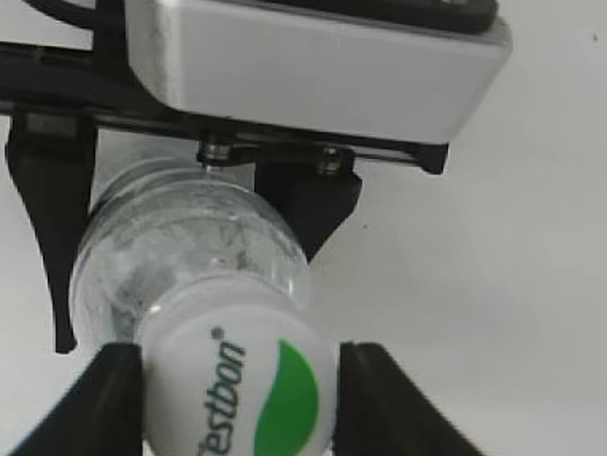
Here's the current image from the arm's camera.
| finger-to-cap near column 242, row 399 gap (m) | 0.018 |
